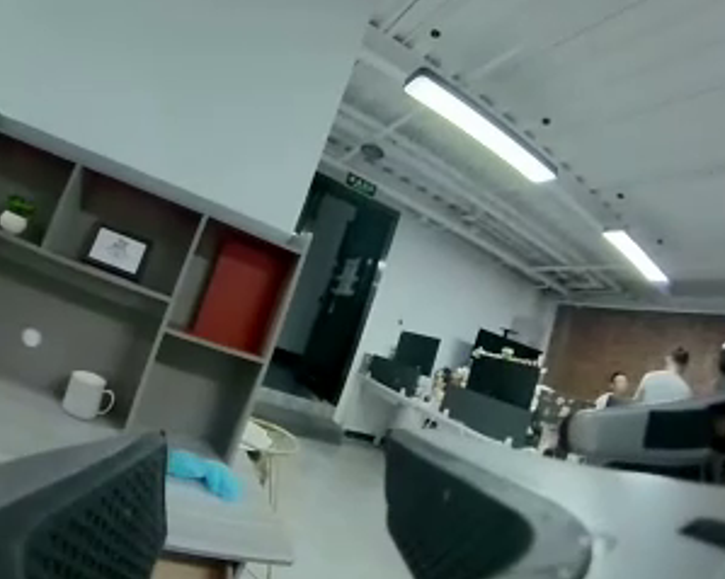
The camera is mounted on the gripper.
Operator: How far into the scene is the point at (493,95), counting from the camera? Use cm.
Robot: 232.5
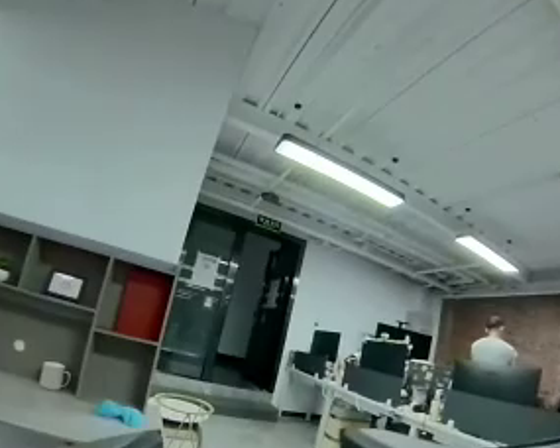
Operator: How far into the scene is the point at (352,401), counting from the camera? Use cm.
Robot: 244.0
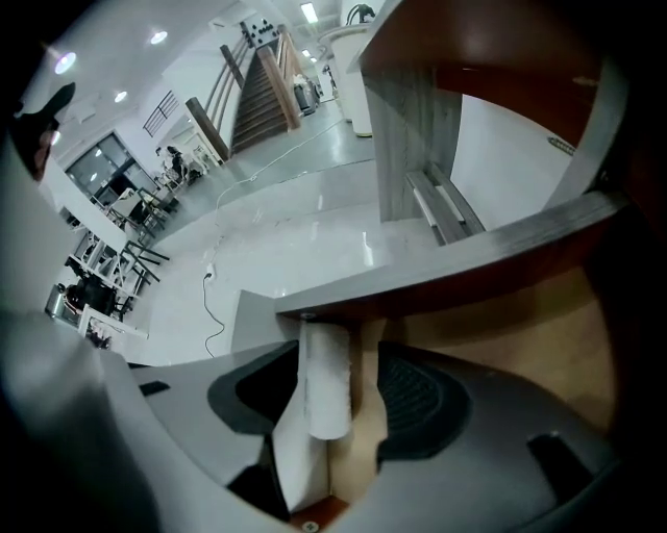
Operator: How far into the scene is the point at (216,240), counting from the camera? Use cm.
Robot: 125.9
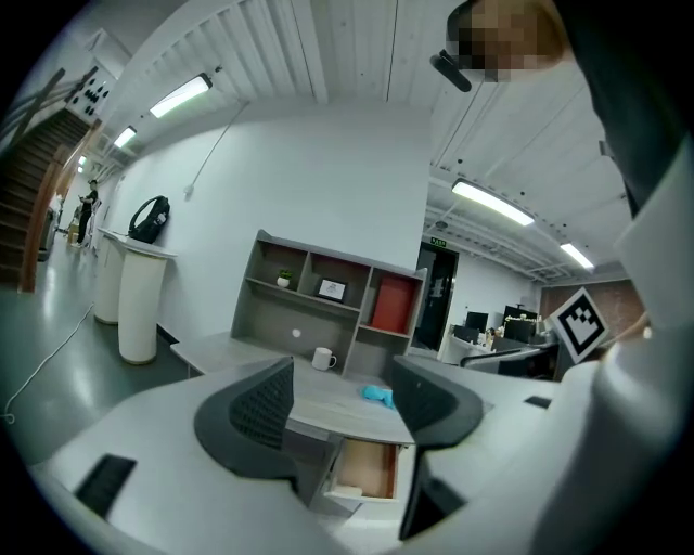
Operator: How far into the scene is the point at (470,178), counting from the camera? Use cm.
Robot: 166.2
